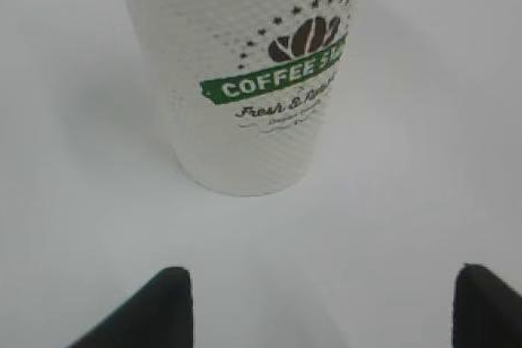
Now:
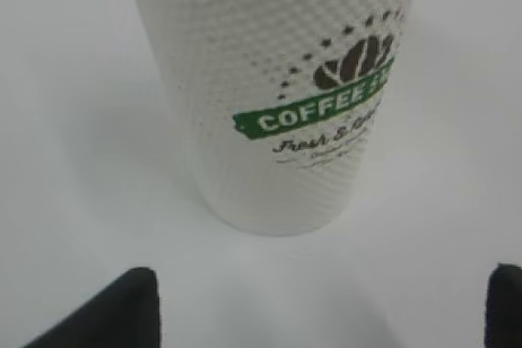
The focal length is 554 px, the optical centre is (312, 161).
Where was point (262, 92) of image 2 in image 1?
[224, 61]
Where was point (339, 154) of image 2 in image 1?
[295, 122]
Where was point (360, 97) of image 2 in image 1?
[312, 71]
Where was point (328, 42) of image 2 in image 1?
[279, 20]
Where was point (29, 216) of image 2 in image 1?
[18, 174]
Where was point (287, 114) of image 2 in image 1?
[246, 83]
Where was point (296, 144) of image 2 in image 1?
[255, 110]
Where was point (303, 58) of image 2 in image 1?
[258, 33]
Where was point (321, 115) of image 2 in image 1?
[276, 85]
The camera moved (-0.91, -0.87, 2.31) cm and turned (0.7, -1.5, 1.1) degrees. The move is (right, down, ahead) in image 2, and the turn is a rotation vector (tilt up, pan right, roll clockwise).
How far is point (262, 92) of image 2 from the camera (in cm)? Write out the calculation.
Same point in image 1: (224, 61)
Lens distortion: small
With the camera's turn undone = (224, 61) rotated by (-0.7, 1.5, -1.1) degrees = (237, 70)
Shift in x = 237 − 262 = -25 px
Pixels from centre = 237 − 312 = -75 px
Depth = (focal length × move right − pixels from centre × move ahead) / shift = (554 × (-0.91) − (-75) × 2.31) / (-25) = (-504.14 − (-173.25)) / (-25) = -330.89 / (-25) = 13.2 cm
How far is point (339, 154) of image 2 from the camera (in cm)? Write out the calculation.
Same point in image 1: (295, 122)
Lens distortion: small
With the camera's turn undone = (295, 122) rotated by (-0.7, 1.5, -1.1) degrees = (309, 129)
Shift in x = 309 − 339 = -30 px
Pixels from centre = 309 − 312 = -3 px
Depth = (focal length × move right − pixels from centre × move ahead) / shift = (554 × (-0.91) − (-3) × 2.31) / (-30) = (-504.14 − (-6.93)) / (-30) = -497.21 / (-30) = 16.6 cm
